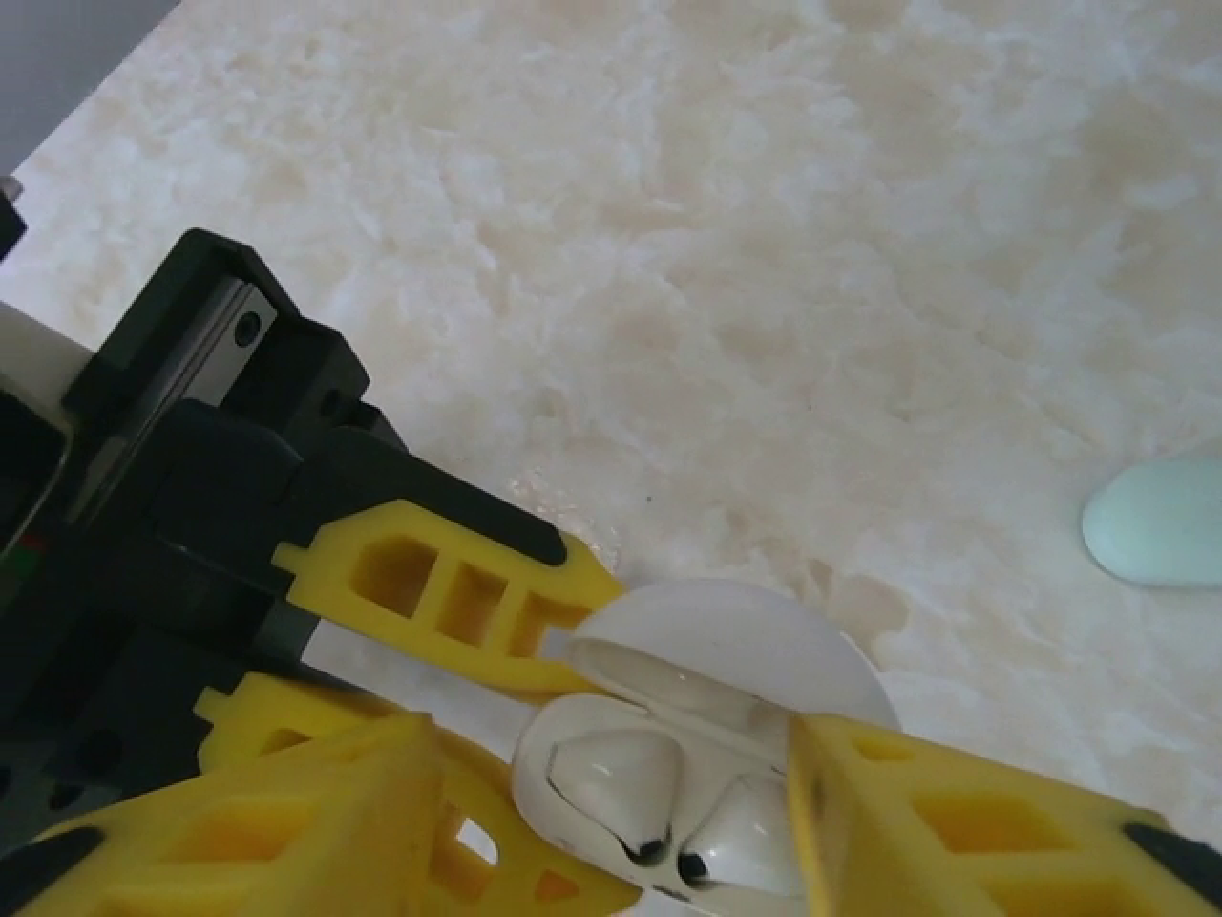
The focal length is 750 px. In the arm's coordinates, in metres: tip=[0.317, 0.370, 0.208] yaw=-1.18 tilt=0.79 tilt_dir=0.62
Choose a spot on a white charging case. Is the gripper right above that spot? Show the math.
White charging case: pixel (711, 663)
Where the gripper would land: (628, 747)
Gap right in the image ≈ 0.013 m
Gap up in the image ≈ 0.010 m
Image right, in the arm's axes = (cos(yaw), sin(yaw)) = (cos(-1.18), sin(-1.18)) = (0.381, -0.925)
Image up, in the arm's axes = (-sin(yaw), cos(yaw)) = (0.925, 0.381)
Move = gap right × image right + gap up × image up = 0.013 × (0.381, -0.925) + 0.010 × (0.925, 0.381) = (0.014, -0.008) m
Goal = tip + move = (0.317, 0.370) + (0.014, -0.008) = (0.331, 0.362) m
Length of the move = √(0.014² + (-0.008)²) = 0.016 m
Lined up (within 0.02 m)? 0.016 < 0.02, so yes
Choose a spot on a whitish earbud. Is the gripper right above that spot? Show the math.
Whitish earbud: pixel (617, 774)
Where the gripper would land: (628, 747)
Gap right in the image ≈ -0.001 m
Gap up in the image ≈ -0.003 m
Image right, in the arm's axes = (cos(yaw), sin(yaw)) = (cos(-1.18), sin(-1.18)) = (0.381, -0.925)
Image up, in the arm's axes = (-sin(yaw), cos(yaw)) = (0.925, 0.381)
Move = gap right × image right + gap up × image up = -0.001 × (0.381, -0.925) + (-0.003) × (0.925, 0.381) = (-0.003, 0.000) m
Goal = tip + move = (0.317, 0.370) + (-0.003, 0.000) = (0.314, 0.370) m
Length of the move = √((-0.003)² + 0.000²) = 0.003 m
Lined up (within 0.02 m)? 0.003 < 0.02, so yes
